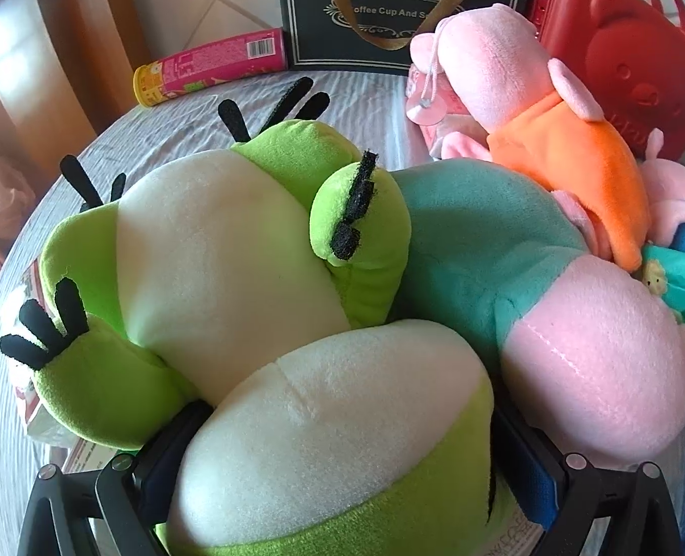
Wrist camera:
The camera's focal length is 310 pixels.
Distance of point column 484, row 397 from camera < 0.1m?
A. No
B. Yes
B
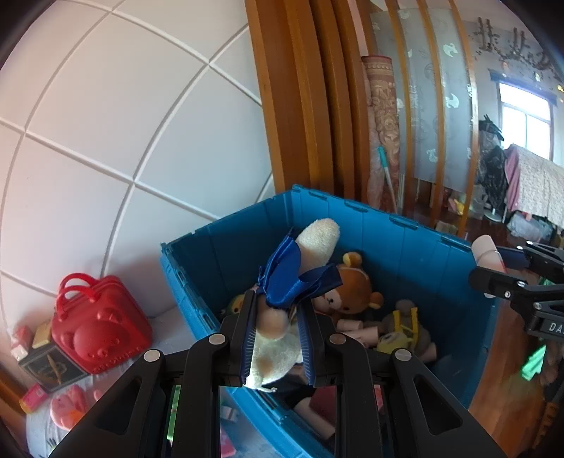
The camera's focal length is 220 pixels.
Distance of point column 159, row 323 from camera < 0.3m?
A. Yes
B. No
B
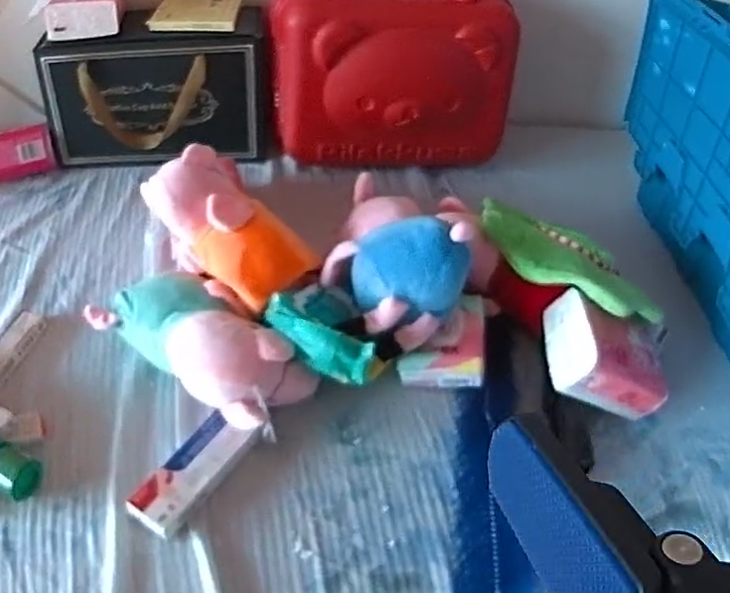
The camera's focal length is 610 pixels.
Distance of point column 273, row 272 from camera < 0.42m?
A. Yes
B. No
B
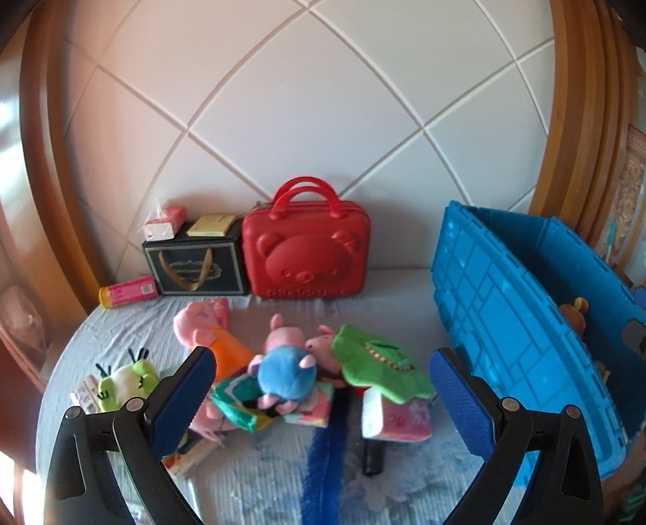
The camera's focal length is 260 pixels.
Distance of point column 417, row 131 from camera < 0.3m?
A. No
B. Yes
A
